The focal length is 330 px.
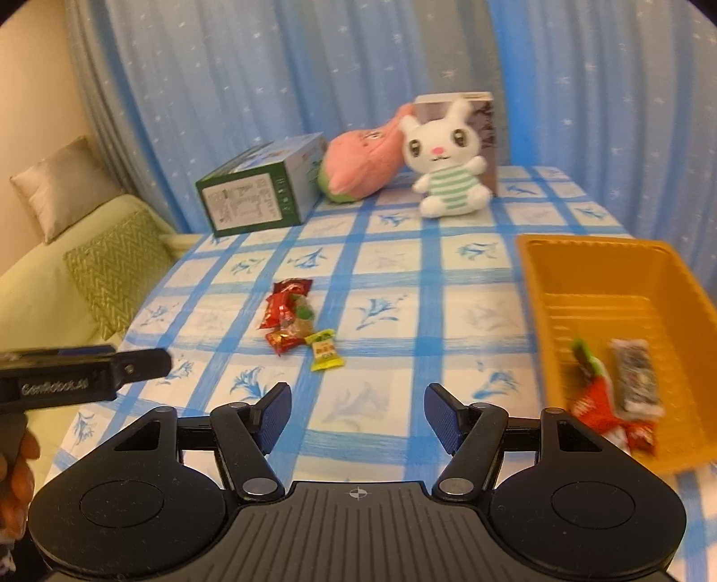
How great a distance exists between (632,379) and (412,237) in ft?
1.195

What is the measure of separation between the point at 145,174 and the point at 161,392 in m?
1.285

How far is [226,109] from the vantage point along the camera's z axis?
2.935 ft

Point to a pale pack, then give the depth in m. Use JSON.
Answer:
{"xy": [636, 374], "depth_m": 0.219}

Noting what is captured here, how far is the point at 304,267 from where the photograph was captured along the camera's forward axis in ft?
1.602

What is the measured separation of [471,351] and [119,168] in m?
1.645

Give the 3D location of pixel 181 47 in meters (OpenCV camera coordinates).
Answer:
(-0.598, -0.897, 0.760)

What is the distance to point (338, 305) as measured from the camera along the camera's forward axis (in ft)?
1.348

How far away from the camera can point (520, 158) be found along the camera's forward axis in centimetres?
68.7

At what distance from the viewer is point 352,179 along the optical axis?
0.568 meters

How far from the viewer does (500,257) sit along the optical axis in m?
0.416

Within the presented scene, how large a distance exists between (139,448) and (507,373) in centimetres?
29.7

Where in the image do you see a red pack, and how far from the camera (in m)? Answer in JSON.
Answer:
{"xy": [598, 398], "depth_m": 0.200}

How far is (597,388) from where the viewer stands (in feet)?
0.686

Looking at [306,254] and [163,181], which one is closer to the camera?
[306,254]

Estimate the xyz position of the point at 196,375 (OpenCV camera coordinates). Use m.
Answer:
(-0.192, 0.079, 0.366)

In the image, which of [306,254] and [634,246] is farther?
[306,254]

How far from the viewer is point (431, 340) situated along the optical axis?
34.1 centimetres

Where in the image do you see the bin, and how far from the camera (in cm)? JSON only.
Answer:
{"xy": [533, 286], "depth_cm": 27.4}

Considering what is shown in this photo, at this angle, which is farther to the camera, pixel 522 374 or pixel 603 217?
pixel 603 217
